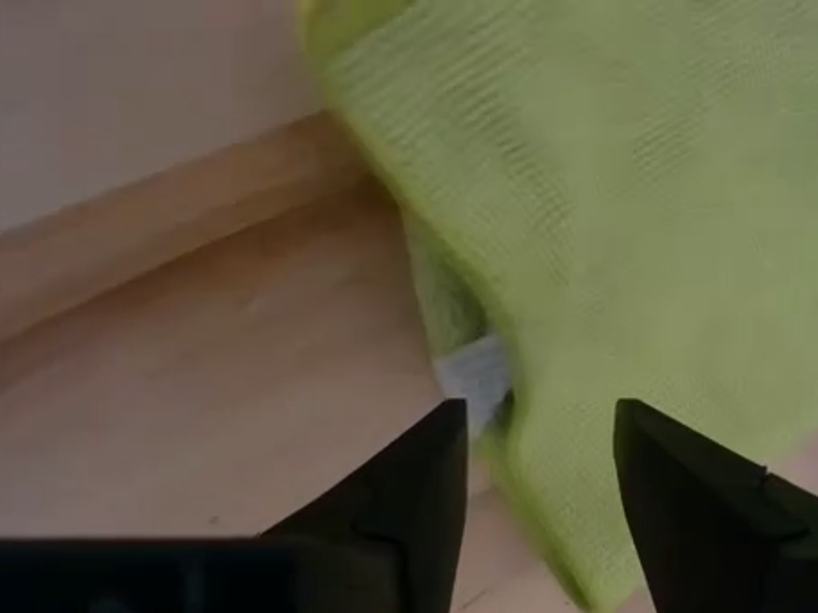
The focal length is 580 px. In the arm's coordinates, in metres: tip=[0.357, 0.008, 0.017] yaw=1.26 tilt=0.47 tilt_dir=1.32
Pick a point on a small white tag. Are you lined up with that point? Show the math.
Small white tag: at (472, 370)
Going straight down, the gripper lands at: (500, 391)
Offset right in the picture ≈ -0.007 m
Offset up in the picture ≈ 0.006 m
Picture right, in the arm's axes = (cos(yaw), sin(yaw)) = (cos(1.26), sin(1.26)) = (0.306, 0.952)
Picture up, in the arm's axes = (-sin(yaw), cos(yaw)) = (-0.952, 0.306)
Move = offset right · picture right + offset up · picture up = -0.007 · (0.306, 0.952) + 0.006 · (-0.952, 0.306) = (-0.008, -0.005) m
New position = tip + move = (0.357, 0.008) + (-0.008, -0.005) = (0.349, 0.003) m
Distance to move = √((-0.008)² + (-0.005)²) = 0.009 m
Lined up (within 0.02 m)? 0.009 < 0.02, so yes
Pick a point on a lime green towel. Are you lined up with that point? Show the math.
Lime green towel: at (727, 187)
Going straight down, the gripper lands at: (500, 391)
Offset right in the picture ≈ 0.065 m
Offset up in the picture ≈ 0.040 m
Picture right, in the arm's axes = (cos(yaw), sin(yaw)) = (cos(1.26), sin(1.26)) = (0.306, 0.952)
Picture up, in the arm's axes = (-sin(yaw), cos(yaw)) = (-0.952, 0.306)
Move = offset right · picture right + offset up · picture up = 0.065 · (0.306, 0.952) + 0.040 · (-0.952, 0.306) = (-0.018, 0.074) m
New position = tip + move = (0.357, 0.008) + (-0.018, 0.074) = (0.339, 0.082) m
Distance to move = √((-0.018)² + 0.074²) = 0.076 m
Lined up (within 0.02 m)? 0.076 ≥ 0.02, so no
